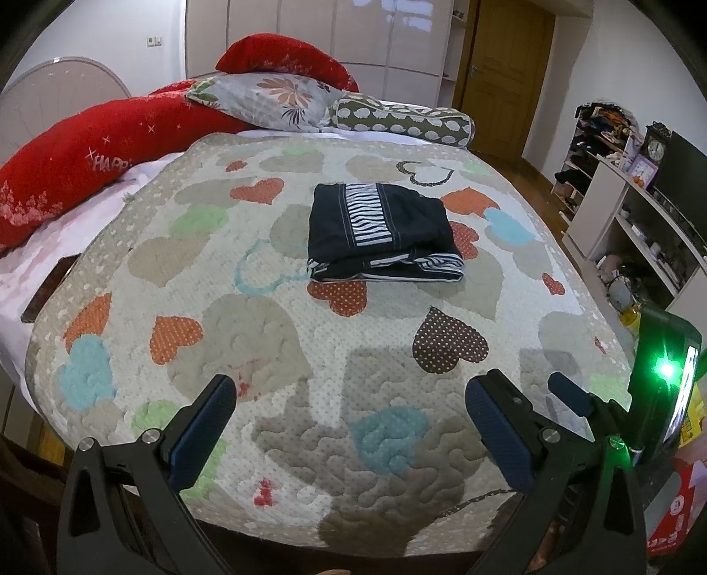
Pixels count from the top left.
What's the distance to the folded pants at (382, 234) from the camera position? Roughly is fine. 25 cm
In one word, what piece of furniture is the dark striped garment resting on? Bed
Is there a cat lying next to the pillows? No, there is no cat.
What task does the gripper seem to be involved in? It seems to be folding or handling a dark garment with striped parts.
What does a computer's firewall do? A firewall monitors network traffic and blocks connections that its rules do not allow.
Which sits closer to the camera, the point at (424, 346) or the point at (343, 281), in this frame? the point at (424, 346)
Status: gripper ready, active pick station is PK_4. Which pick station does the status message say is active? The active pick station is PK_4.
